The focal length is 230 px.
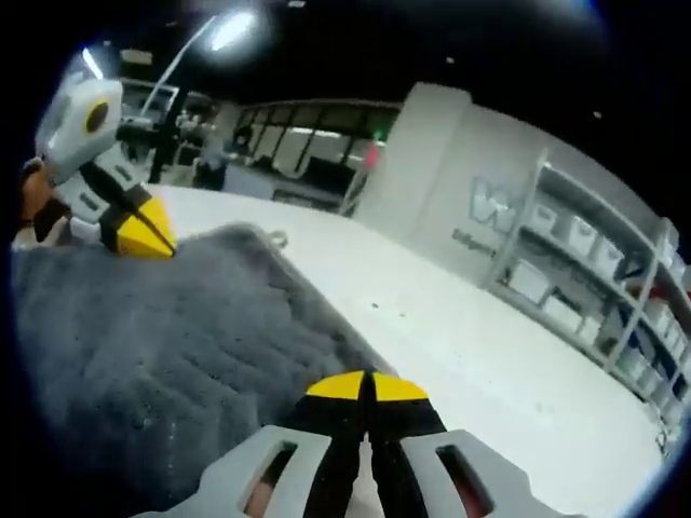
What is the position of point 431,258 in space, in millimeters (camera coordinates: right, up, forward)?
(798, 120, 2478)

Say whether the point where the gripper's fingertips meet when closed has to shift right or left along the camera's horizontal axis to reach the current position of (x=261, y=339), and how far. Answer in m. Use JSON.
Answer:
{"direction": "left", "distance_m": 0.069}

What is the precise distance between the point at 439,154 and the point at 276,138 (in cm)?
363.2

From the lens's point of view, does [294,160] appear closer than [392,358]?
No

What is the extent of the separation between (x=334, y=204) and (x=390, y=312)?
2524 millimetres

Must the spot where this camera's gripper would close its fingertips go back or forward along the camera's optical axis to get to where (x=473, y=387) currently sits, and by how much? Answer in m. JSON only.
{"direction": "forward", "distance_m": 0.043}

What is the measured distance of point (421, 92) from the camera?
211.4cm

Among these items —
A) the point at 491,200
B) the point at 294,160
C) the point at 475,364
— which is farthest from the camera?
the point at 294,160

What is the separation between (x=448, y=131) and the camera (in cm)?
206.3

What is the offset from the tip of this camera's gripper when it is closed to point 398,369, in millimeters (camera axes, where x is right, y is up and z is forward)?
(19, -23, 37)

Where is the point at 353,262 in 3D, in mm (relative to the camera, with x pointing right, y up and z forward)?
(-10, 11, 378)

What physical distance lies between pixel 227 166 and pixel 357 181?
1.540 metres

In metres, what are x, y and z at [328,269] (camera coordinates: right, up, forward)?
(-0.041, 0.000, 0.305)

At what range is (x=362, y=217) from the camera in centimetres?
262.4

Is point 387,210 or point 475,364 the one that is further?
point 387,210

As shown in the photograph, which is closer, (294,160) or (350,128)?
(350,128)

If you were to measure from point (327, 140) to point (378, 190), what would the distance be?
1934 millimetres

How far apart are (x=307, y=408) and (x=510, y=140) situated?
2.916m

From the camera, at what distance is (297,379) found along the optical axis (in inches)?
4.30

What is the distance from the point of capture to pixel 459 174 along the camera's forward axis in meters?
2.239

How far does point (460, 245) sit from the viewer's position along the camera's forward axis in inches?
90.87

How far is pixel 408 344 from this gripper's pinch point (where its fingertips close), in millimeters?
88

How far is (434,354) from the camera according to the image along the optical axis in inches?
8.10

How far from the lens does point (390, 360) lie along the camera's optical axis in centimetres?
17.3

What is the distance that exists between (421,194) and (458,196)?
0.423 m

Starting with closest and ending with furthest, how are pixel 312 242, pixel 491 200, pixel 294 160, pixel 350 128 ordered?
pixel 312 242 → pixel 491 200 → pixel 350 128 → pixel 294 160

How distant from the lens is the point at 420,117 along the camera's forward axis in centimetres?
217.8
